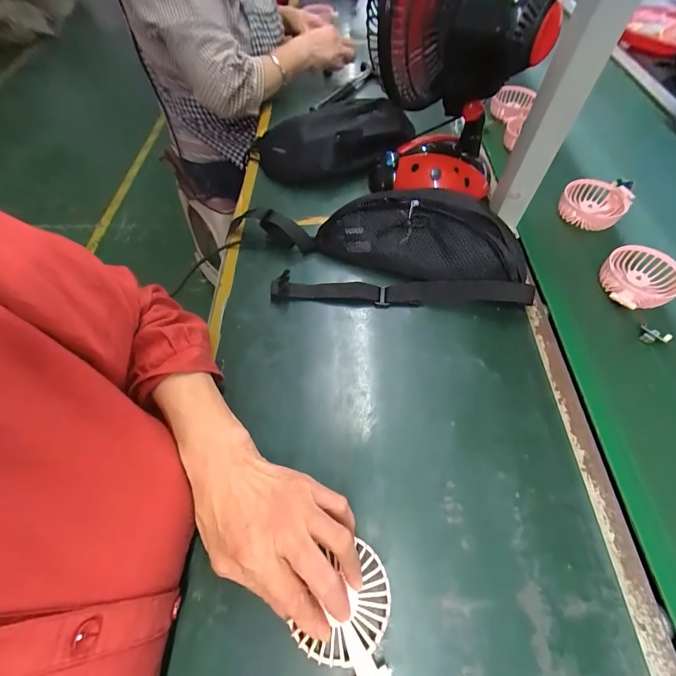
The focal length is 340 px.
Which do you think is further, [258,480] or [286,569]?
[258,480]

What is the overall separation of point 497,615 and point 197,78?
944mm

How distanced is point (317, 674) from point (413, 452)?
19.4 centimetres

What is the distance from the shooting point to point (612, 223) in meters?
0.503

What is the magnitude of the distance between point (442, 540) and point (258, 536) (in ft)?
0.568

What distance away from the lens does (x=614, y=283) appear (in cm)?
43.8

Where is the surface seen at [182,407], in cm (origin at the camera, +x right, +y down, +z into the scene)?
(-14.0, 6.2, 30.6)

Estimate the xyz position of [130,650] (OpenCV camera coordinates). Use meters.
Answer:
(-0.134, 0.202, 0.219)

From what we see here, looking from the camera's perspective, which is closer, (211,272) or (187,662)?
(187,662)

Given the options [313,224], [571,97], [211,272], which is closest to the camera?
[571,97]

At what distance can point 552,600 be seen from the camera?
0.932 feet

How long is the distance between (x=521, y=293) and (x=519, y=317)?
39mm

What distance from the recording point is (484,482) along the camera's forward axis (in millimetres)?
332

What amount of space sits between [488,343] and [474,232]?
0.138 meters

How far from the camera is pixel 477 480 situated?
1.093 ft

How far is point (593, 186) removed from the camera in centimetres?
53.1

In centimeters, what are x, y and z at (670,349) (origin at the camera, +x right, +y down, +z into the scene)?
(40.2, 1.4, 41.0)

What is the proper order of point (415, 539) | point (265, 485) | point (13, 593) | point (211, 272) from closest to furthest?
point (13, 593) → point (265, 485) → point (415, 539) → point (211, 272)

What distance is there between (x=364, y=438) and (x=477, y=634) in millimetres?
180

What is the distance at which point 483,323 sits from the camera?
1.405 ft

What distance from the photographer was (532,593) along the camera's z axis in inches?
11.31

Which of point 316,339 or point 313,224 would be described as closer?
point 316,339

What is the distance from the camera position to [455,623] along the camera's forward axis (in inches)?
11.03
